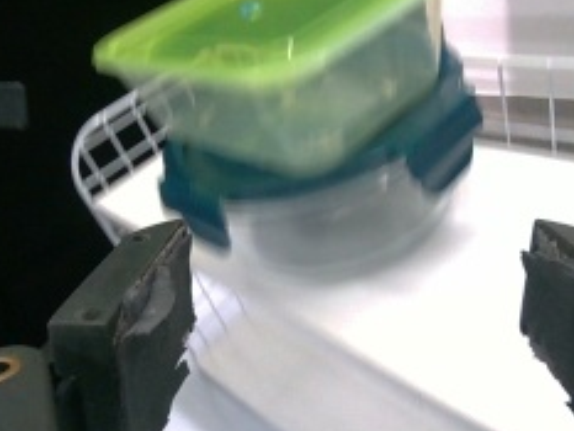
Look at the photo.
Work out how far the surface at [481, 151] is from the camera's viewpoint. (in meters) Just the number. 0.295
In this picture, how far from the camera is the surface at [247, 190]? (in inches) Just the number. 8.5
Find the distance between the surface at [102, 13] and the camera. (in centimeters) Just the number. 123.2
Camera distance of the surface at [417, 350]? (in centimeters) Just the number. 20.5
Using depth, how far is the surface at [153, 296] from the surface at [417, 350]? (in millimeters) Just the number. 148
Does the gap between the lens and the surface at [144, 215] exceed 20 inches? No
